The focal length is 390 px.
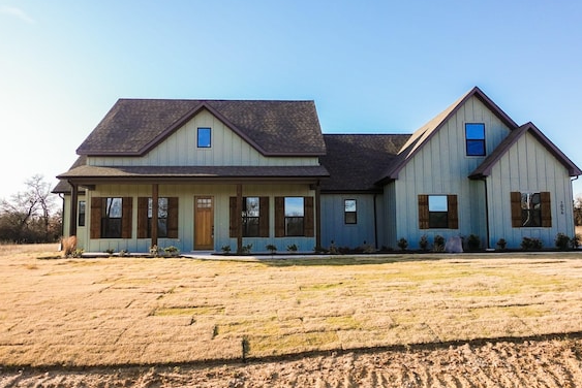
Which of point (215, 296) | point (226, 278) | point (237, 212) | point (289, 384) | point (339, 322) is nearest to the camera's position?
point (289, 384)

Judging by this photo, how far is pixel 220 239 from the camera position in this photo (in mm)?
16429

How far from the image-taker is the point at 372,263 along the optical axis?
38.7 ft

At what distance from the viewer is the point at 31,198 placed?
4607 cm

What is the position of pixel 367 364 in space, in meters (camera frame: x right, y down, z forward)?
(0.97, 2.16, 4.91)

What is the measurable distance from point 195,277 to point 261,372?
17.5ft

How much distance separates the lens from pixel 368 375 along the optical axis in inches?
184

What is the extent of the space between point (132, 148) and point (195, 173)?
3667mm

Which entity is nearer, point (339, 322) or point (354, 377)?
point (354, 377)

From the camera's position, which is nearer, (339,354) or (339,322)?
(339,354)

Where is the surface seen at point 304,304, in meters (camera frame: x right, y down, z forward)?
(0.24, 2.01, 7.06)

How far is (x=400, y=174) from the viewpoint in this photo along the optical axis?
52.6 ft

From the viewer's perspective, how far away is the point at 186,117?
16.6 meters

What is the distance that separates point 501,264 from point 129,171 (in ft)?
44.9

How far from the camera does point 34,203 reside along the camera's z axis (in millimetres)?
46054

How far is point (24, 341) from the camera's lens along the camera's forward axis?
18.4ft

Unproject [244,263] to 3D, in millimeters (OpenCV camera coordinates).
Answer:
(-1435, 2159, 12114)

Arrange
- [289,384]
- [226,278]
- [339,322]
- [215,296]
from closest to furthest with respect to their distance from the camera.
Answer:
[289,384] → [339,322] → [215,296] → [226,278]

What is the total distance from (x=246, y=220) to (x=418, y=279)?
29.1 feet

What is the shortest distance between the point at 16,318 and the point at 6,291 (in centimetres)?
222

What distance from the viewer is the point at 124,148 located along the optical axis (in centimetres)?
1694

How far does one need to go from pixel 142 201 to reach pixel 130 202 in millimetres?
498

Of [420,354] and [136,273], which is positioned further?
[136,273]
